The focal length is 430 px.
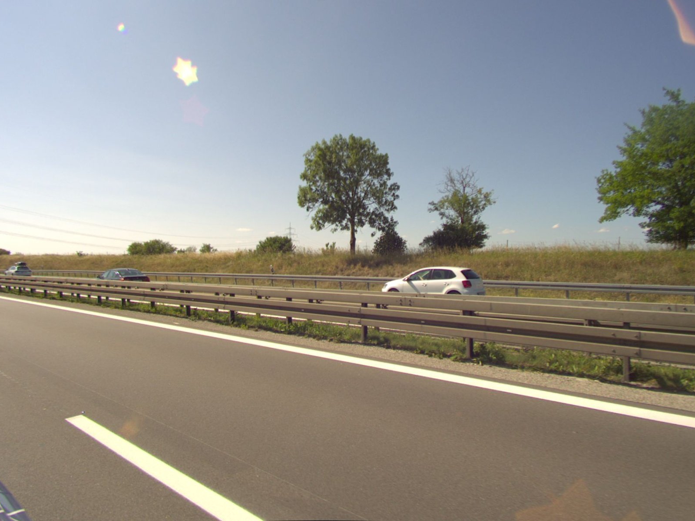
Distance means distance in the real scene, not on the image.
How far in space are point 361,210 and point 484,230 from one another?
8687 mm

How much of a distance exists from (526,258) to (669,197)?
6.90m

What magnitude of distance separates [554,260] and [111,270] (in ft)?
167

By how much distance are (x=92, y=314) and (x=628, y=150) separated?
27774 mm

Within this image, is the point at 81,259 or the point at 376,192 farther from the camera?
the point at 81,259

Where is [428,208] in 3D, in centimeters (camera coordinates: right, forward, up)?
(580, 3176, 370)

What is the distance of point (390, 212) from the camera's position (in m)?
32.5

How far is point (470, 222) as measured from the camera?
30.7 m

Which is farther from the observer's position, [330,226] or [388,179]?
[388,179]

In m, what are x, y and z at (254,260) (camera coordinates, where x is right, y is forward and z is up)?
(-8.57, 39.27, -0.01)

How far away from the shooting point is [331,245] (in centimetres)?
3758

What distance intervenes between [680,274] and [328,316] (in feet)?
58.4

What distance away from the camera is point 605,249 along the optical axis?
23019mm

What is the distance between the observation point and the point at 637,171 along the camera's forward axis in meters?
23.4

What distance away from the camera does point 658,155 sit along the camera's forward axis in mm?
23095

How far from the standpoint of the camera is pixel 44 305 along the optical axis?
16.6 metres

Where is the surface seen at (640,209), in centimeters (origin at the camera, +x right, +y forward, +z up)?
(1493, 2301, 251)

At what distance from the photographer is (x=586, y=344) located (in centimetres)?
550

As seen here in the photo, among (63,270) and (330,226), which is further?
(63,270)

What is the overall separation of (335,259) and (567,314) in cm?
2901

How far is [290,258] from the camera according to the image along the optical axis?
1456 inches

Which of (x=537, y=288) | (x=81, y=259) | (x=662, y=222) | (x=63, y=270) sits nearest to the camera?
(x=537, y=288)

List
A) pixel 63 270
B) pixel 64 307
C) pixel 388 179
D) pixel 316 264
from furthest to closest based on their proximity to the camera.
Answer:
1. pixel 63 270
2. pixel 388 179
3. pixel 316 264
4. pixel 64 307
